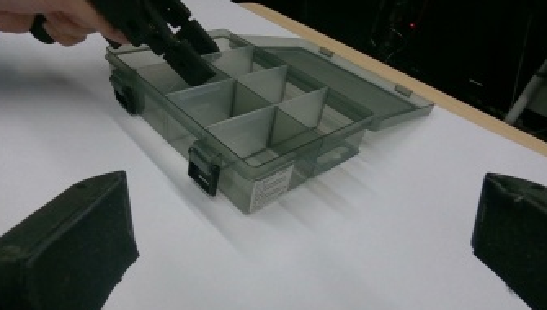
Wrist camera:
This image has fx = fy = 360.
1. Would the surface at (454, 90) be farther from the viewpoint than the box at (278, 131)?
yes
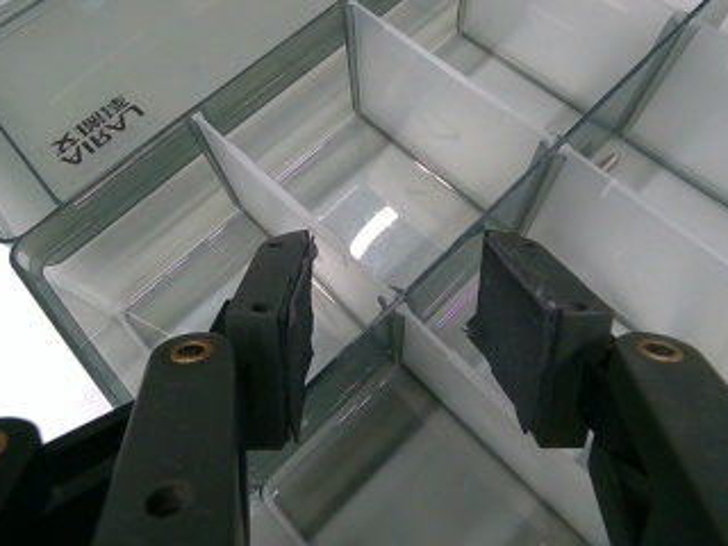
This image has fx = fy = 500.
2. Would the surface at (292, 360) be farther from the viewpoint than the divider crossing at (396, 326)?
no
